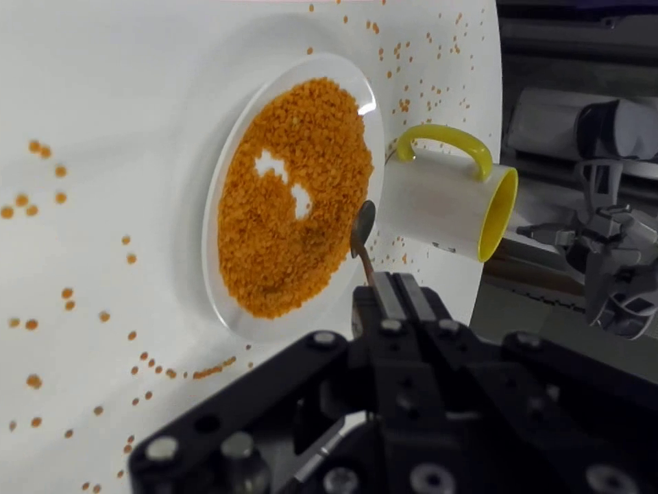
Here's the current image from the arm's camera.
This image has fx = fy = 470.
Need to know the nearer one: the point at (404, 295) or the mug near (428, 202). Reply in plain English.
Closer: the point at (404, 295)
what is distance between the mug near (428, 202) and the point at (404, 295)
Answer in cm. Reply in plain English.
I get 24.5 centimeters.
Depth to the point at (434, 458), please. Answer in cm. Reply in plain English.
About 7.6 centimeters.
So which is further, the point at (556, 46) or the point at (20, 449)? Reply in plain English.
My answer is the point at (556, 46).
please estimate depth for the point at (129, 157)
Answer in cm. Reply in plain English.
20.0 centimeters from the camera.
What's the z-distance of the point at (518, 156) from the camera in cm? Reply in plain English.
The camera is 199.2 centimeters from the point at (518, 156).
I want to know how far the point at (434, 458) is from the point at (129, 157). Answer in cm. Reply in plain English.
I'd say 17.7 centimeters.
